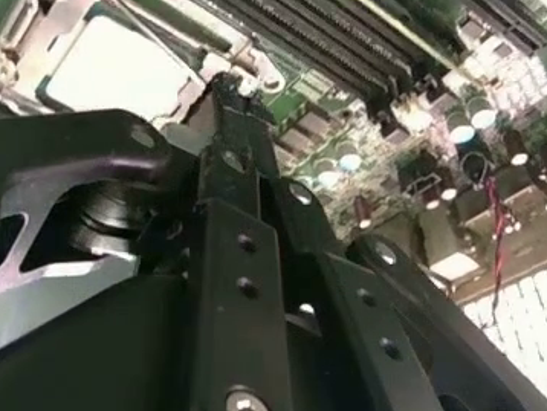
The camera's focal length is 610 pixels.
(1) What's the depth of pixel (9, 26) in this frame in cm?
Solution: 18.8
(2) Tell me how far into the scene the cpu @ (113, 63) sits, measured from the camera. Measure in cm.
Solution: 19.8
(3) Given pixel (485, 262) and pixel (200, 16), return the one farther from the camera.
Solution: pixel (485, 262)
